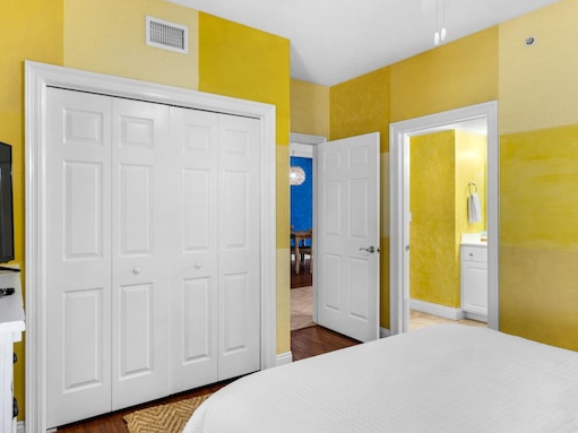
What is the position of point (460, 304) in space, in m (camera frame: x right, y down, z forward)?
(1.97, 1.01, 4.62)

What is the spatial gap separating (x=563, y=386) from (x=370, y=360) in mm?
677

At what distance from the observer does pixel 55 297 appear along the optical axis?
2.21 metres

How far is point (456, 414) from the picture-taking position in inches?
49.1

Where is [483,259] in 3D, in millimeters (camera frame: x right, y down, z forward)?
(2107, 465, 4376)

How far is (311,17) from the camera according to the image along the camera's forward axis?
282 cm

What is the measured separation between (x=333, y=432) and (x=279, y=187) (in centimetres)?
220

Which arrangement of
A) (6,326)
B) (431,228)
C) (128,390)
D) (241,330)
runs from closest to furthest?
(6,326) → (128,390) → (241,330) → (431,228)

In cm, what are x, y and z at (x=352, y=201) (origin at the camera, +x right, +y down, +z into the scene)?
(62, -15, 388)

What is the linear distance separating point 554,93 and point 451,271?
242cm

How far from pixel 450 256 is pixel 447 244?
14 cm

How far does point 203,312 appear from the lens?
2.78m

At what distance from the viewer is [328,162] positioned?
412 cm

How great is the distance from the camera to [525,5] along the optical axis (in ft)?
8.86

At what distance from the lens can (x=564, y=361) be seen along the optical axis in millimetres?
1709

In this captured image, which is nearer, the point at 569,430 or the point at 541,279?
the point at 569,430

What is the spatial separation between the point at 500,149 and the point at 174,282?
255 cm

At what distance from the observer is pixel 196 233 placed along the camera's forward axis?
2740 mm

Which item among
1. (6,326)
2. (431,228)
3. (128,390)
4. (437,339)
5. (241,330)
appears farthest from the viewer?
(431,228)

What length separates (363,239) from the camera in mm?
3769

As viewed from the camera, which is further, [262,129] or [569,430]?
[262,129]

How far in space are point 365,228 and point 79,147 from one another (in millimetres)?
2522

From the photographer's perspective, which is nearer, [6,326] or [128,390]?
[6,326]
